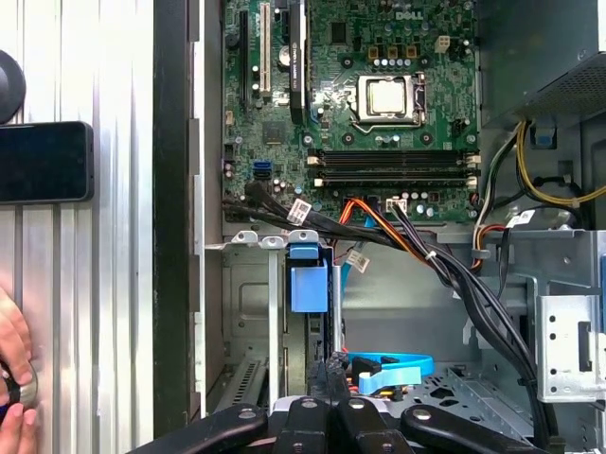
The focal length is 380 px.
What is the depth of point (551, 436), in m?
0.227
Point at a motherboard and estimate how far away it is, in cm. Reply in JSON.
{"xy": [350, 94], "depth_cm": 35.9}
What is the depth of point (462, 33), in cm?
36.1
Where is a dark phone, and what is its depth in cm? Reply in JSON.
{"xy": [47, 163], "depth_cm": 36.4}
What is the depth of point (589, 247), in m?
0.219
